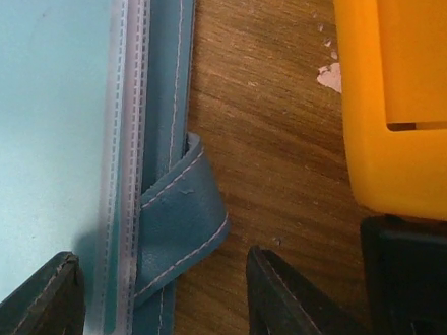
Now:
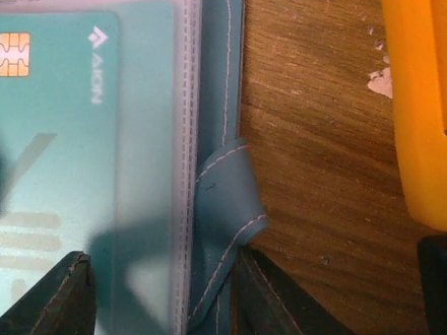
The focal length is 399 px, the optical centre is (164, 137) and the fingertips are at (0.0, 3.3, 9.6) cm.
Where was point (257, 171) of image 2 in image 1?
[215, 159]
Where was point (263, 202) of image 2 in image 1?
[221, 189]
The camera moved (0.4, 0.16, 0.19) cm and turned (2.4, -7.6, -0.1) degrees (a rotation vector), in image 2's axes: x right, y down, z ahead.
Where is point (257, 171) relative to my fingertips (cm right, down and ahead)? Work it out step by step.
In image 1: (215, 159)
Lens distortion: small
With the camera's turn undone = (215, 159) rotated by (-2.4, 7.6, 0.1) degrees = (270, 177)
Shift in x = 270 − 257 = 13 px
Pixels from centre = 270 − 164 = 106 px
Depth = (focal length × move right − pixels from centre × move ahead) ÷ shift = (399 × 0.4 − 106 × 0.19) ÷ 13 = (159.6 − 20.14) ÷ 13 = 139.46 ÷ 13 = 10.7 cm
Right of the camera = (x − centre x) × depth ÷ focal length = (257 − 164) × 10.7 ÷ 399 = 2.5 cm
Down from the camera = (y − centre y) × depth ÷ focal length = (171 − 137) × 10.7 ÷ 399 = 0.9 cm
Offset = (right, down, depth) − fingertips = (2.5, 0.9, 10.7) − (0.0, 3.3, 9.6) = (2.5, -2.4, 1.1) cm
Would the fingertips close on that exact spot? no
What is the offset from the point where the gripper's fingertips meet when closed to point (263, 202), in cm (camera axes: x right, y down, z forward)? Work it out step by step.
In image 1: (221, 189)
Lens distortion: small
With the camera's turn undone = (221, 189) rotated by (-2.4, 7.6, 0.1) degrees = (277, 208)
Shift in x = 277 − 263 = 14 px
Pixels from centre = 277 − 164 = 113 px
Depth = (focal length × move right − pixels from centre × move ahead) ÷ shift = (399 × 0.4 − 113 × 0.19) ÷ 14 = (159.6 − 21.47) ÷ 14 = 138.13 ÷ 14 = 9.9 cm
Right of the camera = (x − centre x) × depth ÷ focal length = (263 − 164) × 9.9 ÷ 399 = 2.5 cm
Down from the camera = (y − centre y) × depth ÷ focal length = (202 − 137) × 9.9 ÷ 399 = 1.6 cm
Offset = (right, down, depth) − fingertips = (2.5, 1.6, 9.9) − (0.0, 3.3, 9.6) = (2.5, -1.7, 0.3) cm
Would the fingertips close on that exact spot? maybe
